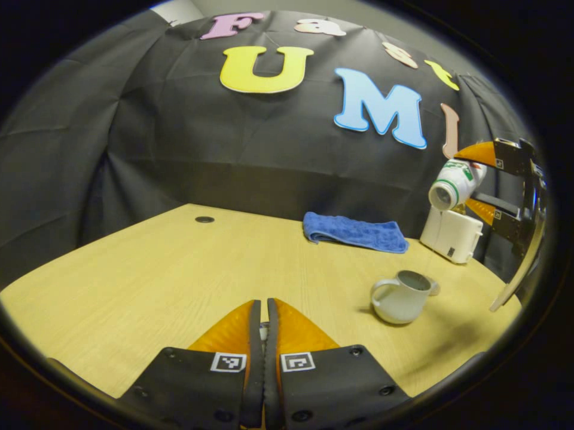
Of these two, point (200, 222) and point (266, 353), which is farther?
point (200, 222)

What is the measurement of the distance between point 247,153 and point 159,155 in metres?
0.348

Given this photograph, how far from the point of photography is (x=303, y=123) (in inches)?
22.75

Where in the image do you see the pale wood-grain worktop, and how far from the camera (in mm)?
(164,269), 259 mm

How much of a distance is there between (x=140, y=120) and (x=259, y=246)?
734mm

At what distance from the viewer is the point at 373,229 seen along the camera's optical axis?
0.598 meters

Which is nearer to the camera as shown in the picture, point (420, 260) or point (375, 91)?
point (420, 260)

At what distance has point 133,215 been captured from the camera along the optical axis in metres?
0.612

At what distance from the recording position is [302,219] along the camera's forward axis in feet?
2.228

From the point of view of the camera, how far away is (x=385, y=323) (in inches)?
8.43

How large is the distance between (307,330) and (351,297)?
234mm

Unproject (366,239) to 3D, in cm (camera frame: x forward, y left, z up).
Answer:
(53.5, -24.1, -8.3)

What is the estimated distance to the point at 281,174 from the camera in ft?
2.052

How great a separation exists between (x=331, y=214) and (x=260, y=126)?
0.422 m

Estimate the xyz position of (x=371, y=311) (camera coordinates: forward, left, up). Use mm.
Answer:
(245, -140, -171)

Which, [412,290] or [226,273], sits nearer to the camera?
[412,290]

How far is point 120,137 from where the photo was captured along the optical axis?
1.636ft

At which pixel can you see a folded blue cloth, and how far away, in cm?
[355, 232], 55.6 cm

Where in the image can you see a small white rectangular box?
(450, 234)

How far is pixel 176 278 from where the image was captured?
0.247 metres
